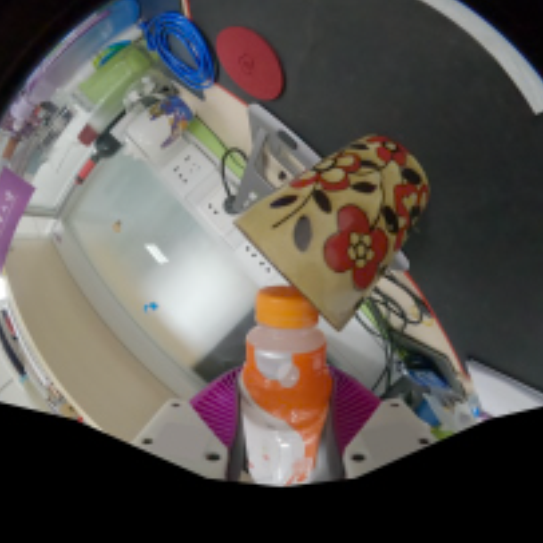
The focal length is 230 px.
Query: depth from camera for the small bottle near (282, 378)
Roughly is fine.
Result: ~101 mm
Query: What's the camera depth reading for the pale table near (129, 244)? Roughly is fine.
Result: ~442 mm
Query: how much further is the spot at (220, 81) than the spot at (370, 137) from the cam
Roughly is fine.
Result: ~80 mm
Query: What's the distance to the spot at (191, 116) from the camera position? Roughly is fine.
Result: ~342 mm
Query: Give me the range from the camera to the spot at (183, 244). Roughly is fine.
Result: ~454 mm
